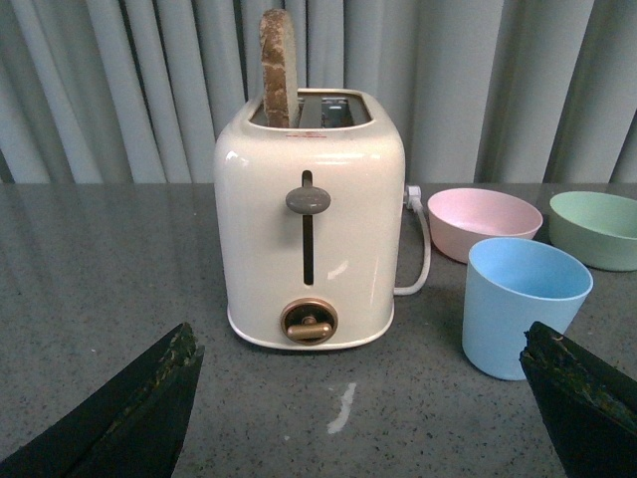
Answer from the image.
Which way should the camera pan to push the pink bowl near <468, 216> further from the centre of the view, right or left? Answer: Left
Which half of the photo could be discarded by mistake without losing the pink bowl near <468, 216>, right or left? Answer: Left
